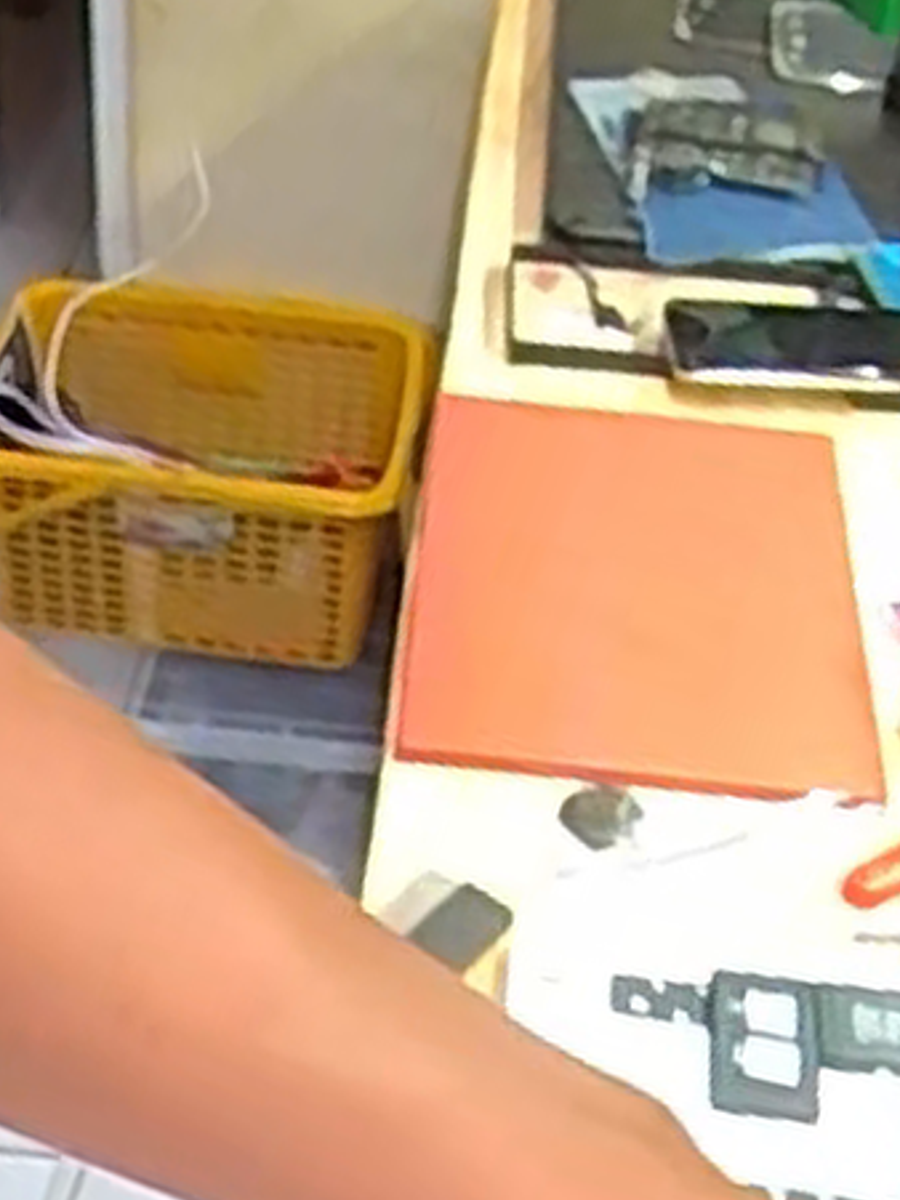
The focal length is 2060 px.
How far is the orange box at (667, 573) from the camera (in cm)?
90.7
